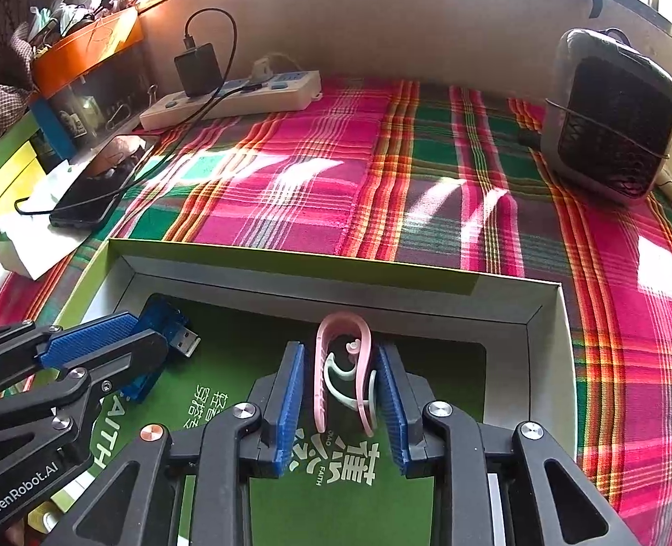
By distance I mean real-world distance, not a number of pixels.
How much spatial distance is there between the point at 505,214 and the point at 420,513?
0.582 feet

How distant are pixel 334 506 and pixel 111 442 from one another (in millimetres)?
118

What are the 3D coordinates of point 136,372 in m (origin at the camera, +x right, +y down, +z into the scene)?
(-0.087, 0.043, 0.109)

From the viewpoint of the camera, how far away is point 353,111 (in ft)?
0.936

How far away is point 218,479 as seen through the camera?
5.2cm

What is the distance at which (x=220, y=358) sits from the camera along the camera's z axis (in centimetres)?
13.8

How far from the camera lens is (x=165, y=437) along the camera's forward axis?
2.44 inches

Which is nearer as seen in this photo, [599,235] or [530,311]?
[530,311]

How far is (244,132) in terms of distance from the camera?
0.916 ft

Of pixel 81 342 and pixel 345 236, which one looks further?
pixel 345 236

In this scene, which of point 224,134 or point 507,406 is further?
point 224,134

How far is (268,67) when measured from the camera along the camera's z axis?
314mm

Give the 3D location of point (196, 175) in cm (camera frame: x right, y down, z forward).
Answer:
(-12.2, -8.5, 24.1)

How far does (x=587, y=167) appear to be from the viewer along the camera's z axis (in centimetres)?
17.4

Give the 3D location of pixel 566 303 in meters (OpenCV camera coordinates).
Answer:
(0.130, 0.017, 0.137)

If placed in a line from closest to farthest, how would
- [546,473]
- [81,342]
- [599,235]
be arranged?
1. [546,473]
2. [81,342]
3. [599,235]

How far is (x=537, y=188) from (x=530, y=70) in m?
0.224

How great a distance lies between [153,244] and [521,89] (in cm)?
43.2

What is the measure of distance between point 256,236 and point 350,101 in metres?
0.215

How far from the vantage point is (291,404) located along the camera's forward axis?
0.275 feet

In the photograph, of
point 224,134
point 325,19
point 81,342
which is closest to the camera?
point 81,342

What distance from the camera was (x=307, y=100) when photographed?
30.4 centimetres

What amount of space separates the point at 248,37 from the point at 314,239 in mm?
392
